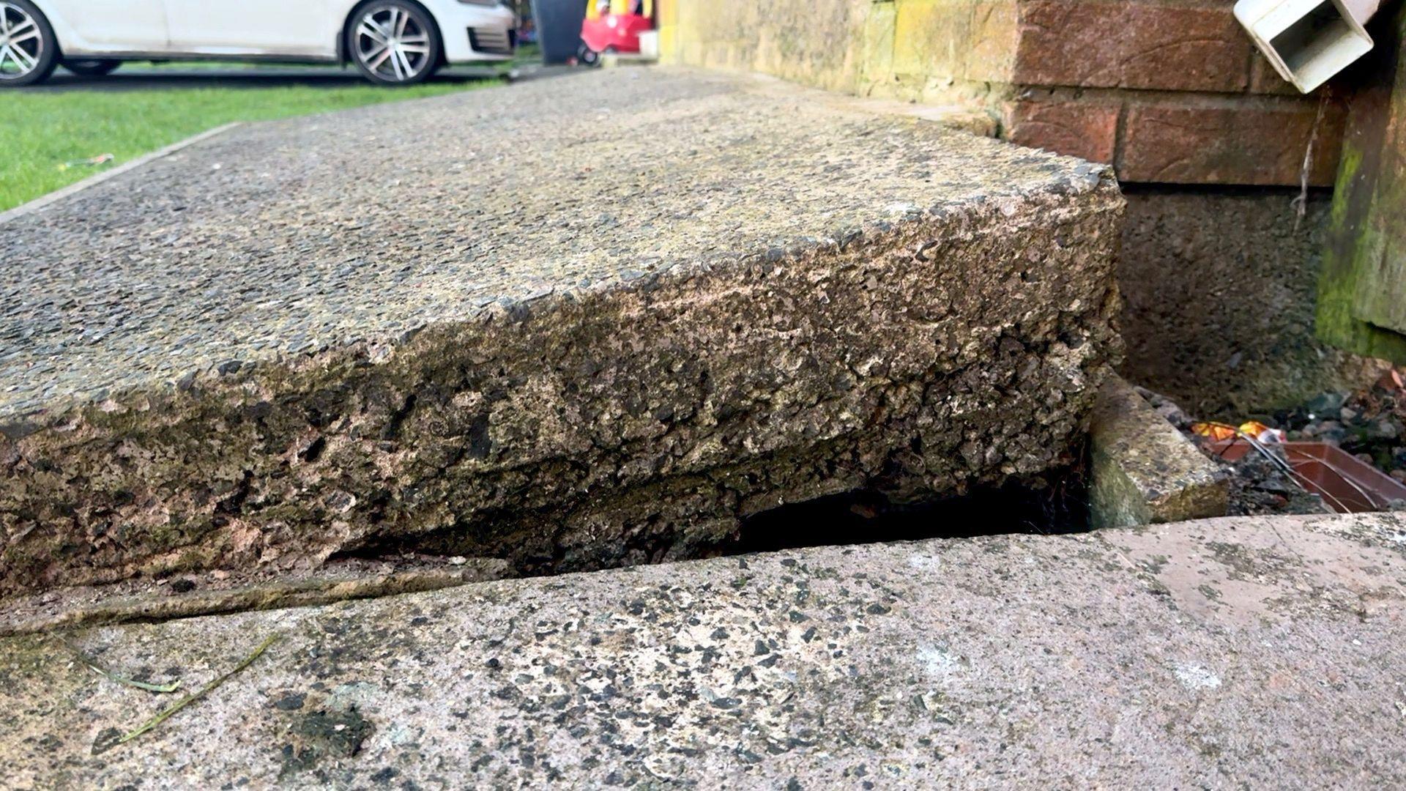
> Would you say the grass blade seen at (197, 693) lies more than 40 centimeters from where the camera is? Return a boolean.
True
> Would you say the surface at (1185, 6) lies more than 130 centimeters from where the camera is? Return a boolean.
False
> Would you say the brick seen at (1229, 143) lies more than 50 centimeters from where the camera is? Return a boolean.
True
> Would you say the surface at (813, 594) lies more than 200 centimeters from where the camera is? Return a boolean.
False
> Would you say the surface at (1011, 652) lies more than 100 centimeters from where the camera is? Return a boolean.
False
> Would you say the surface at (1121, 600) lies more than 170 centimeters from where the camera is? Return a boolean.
False
